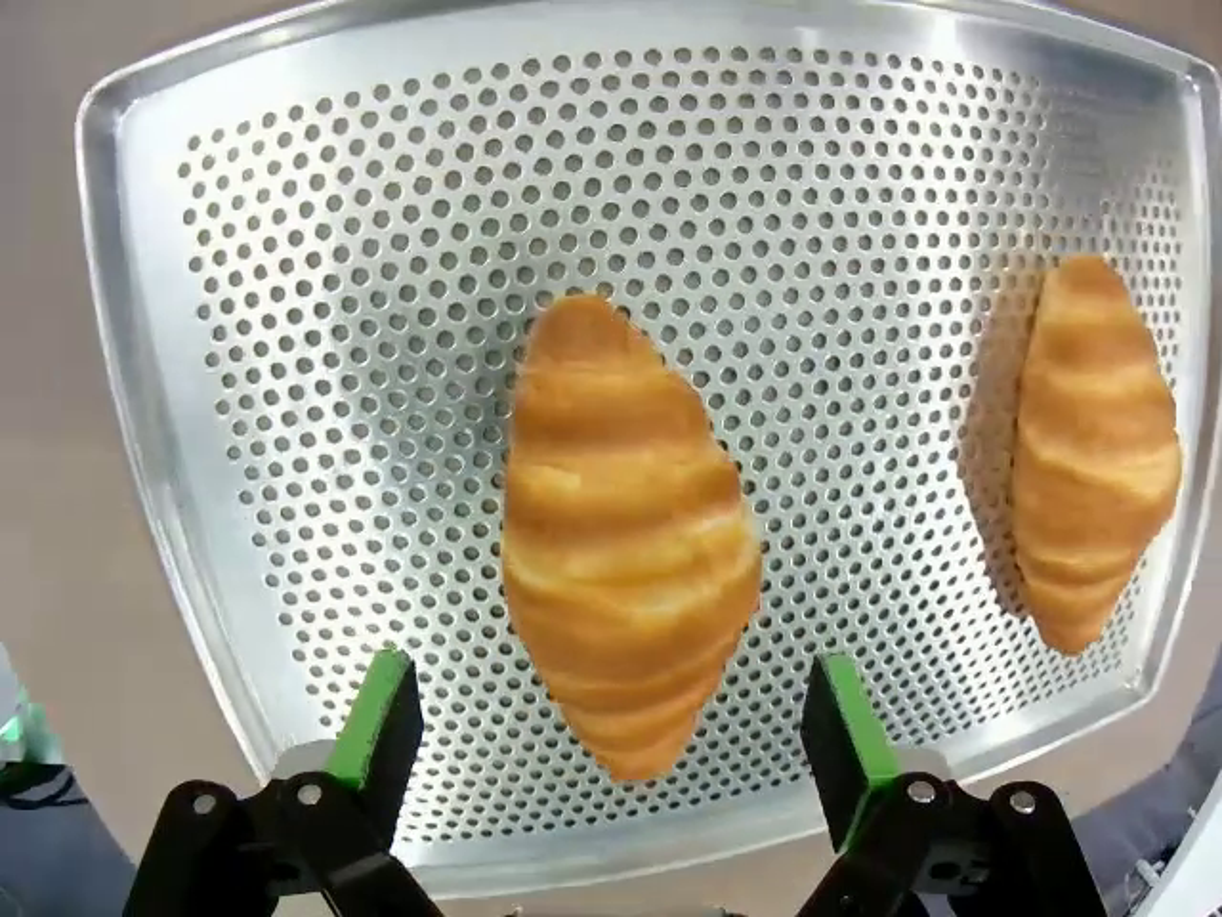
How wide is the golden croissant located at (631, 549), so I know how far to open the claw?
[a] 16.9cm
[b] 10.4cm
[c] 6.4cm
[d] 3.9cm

c

